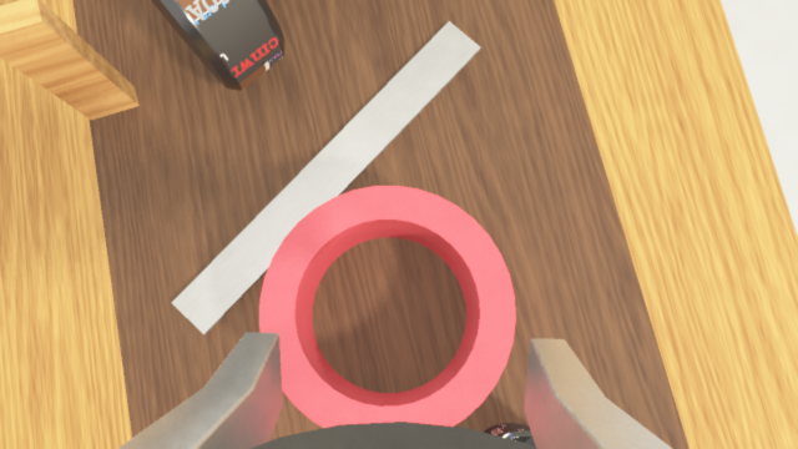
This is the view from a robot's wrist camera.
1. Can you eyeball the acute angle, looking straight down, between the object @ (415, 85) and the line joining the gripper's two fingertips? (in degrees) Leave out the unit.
49
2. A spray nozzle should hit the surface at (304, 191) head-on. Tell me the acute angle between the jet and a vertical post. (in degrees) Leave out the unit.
0
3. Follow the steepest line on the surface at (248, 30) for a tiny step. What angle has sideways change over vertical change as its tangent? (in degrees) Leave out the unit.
26
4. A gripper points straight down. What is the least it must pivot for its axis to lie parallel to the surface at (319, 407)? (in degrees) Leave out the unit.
90
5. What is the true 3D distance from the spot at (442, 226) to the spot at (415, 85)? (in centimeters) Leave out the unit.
9.5
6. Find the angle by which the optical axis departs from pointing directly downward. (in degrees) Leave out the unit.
10
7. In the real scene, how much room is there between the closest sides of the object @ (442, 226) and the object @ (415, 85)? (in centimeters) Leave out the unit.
0.6
